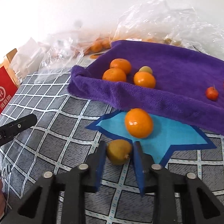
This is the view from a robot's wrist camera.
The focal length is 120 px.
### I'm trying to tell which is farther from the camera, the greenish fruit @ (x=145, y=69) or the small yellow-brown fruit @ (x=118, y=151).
The greenish fruit

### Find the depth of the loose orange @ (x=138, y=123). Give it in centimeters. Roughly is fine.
12 cm

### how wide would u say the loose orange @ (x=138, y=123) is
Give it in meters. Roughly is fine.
0.03 m

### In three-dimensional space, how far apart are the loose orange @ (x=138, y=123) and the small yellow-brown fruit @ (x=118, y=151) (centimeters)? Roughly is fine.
4 cm

